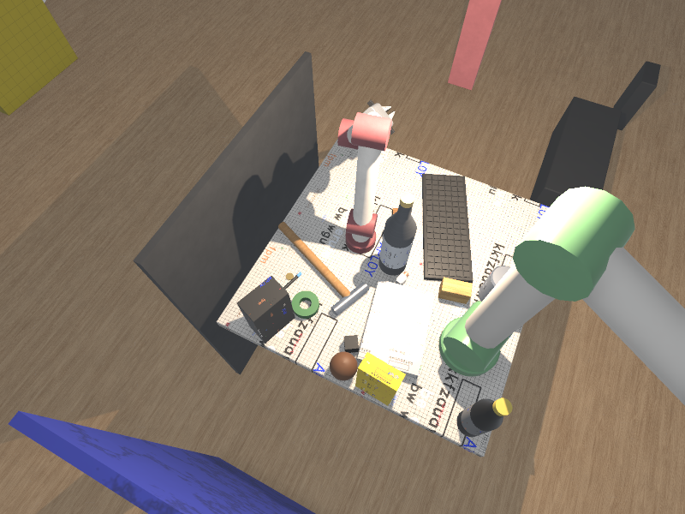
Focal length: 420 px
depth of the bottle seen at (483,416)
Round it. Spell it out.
thirty-two inches
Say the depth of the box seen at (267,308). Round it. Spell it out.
thirty-seven inches
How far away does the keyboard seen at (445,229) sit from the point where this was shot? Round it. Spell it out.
forty-seven inches
